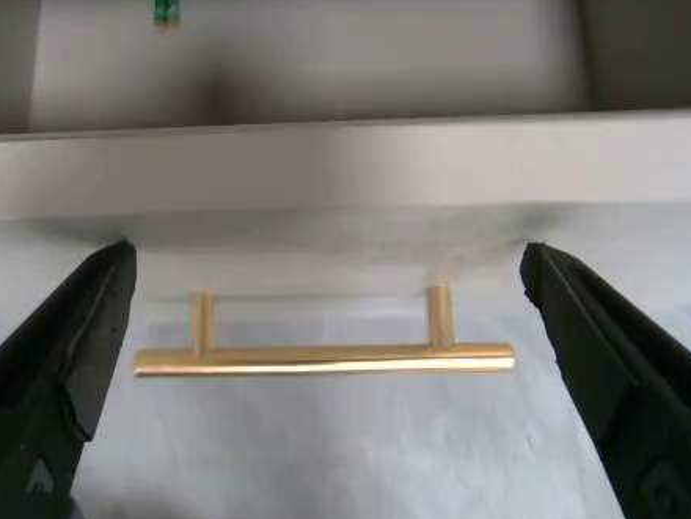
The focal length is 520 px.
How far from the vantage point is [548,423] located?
30.3 centimetres

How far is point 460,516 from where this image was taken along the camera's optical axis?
0.973 ft

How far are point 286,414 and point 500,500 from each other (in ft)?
0.43

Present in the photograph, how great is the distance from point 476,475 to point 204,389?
164mm

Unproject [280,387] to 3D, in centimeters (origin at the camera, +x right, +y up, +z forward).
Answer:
(-3.8, -7.5, 29.8)

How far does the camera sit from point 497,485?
29.9 cm

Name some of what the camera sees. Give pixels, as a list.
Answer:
- handle (325,357)

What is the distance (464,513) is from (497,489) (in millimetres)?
23

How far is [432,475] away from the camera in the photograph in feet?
0.98

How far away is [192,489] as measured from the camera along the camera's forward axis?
28.5cm

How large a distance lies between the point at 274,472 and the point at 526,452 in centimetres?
14.5

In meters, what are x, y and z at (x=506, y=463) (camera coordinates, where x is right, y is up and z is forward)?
(0.091, -0.116, 0.300)

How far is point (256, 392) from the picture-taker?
0.973 feet

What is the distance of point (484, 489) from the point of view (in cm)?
29.9

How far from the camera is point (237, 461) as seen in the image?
29.0cm
